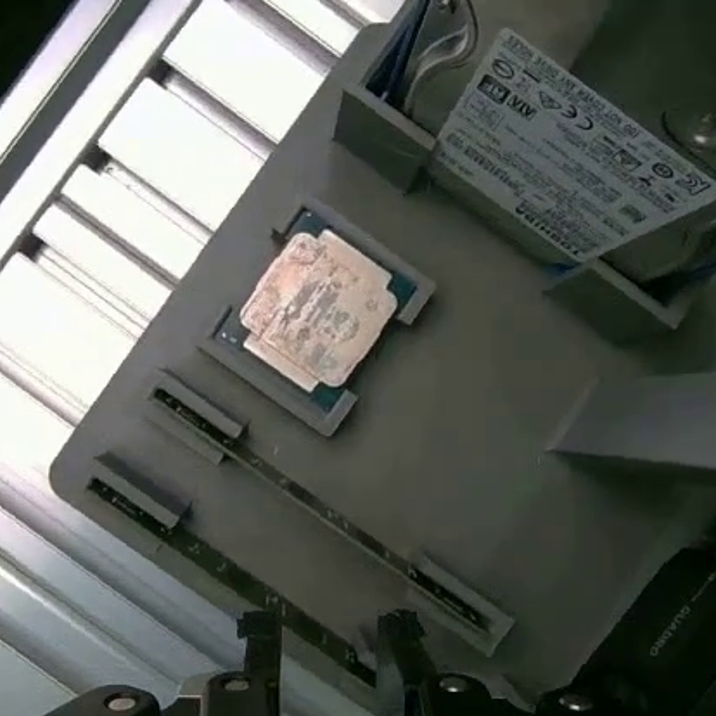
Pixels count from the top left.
The straight-line distance between the silver hard drive at (594, 121) and the bare processor chip at (320, 312) is 0.10m.
The bare processor chip has a depth from the camera of 0.23m.
To grasp the bare processor chip, the gripper must open about 0.04m.
